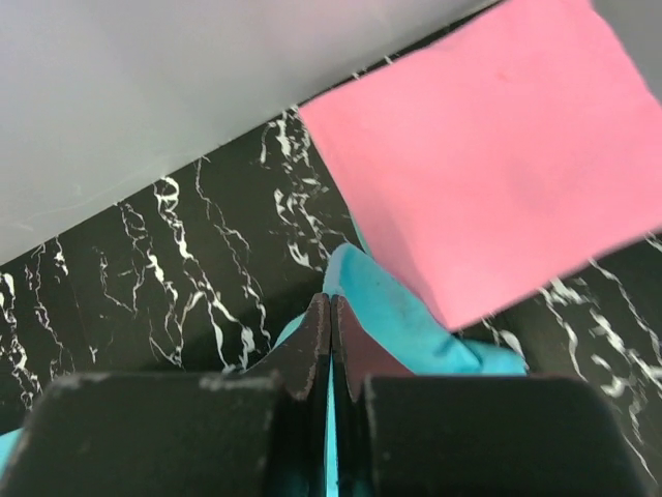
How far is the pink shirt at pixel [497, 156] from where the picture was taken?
11.9 in
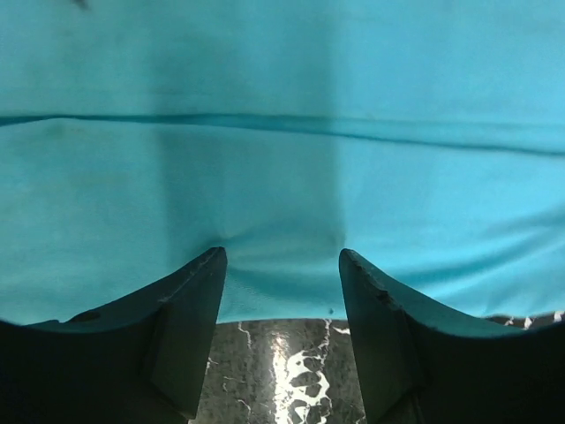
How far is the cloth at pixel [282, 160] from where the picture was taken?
5.6 in
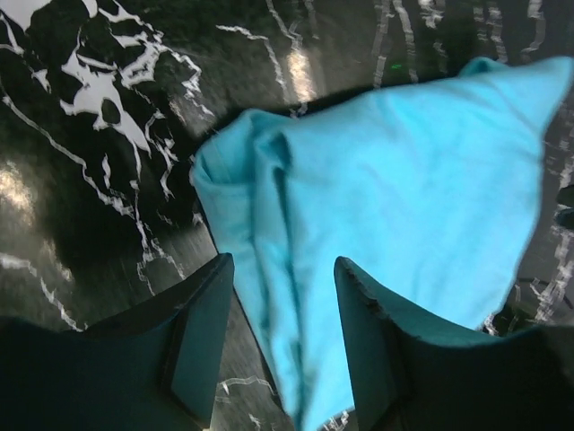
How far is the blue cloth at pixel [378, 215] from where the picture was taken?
7.1 in
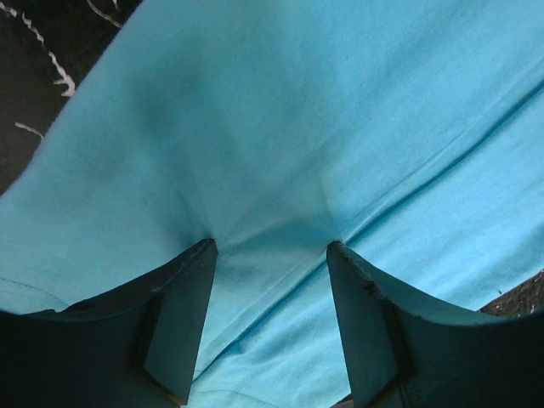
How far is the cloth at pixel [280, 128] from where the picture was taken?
4.9 in
